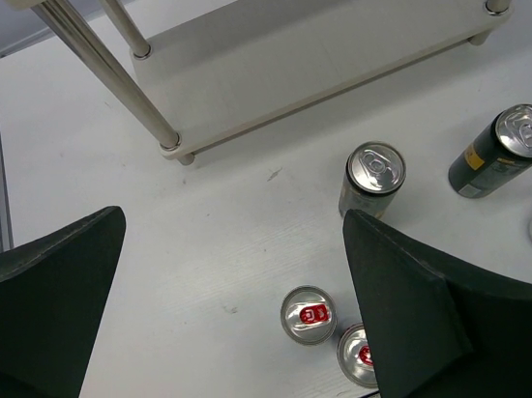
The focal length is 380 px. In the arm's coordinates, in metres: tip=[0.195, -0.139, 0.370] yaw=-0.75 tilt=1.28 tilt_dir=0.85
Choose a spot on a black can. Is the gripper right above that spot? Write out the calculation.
Black can: pixel (520, 136)
Where the gripper would land: (279, 294)
Gap right in the picture ≈ 0.236 m
Gap up in the picture ≈ 0.123 m
Picture right, in the arm's axes = (cos(yaw), sin(yaw)) = (cos(-0.75), sin(-0.75)) = (0.732, -0.682)
Picture up, in the arm's axes = (-sin(yaw), cos(yaw)) = (0.682, 0.732)
Move = gap right × picture right + gap up × picture up = 0.236 × (0.732, -0.682) + 0.123 × (0.682, 0.732) = (0.257, -0.071) m
New position = tip + move = (0.195, -0.139) + (0.257, -0.071) = (0.452, -0.210) m
Distance to move = √(0.257² + (-0.071)²) = 0.267 m
Lined up (within 0.02 m)? 0.267 ≥ 0.02, so no
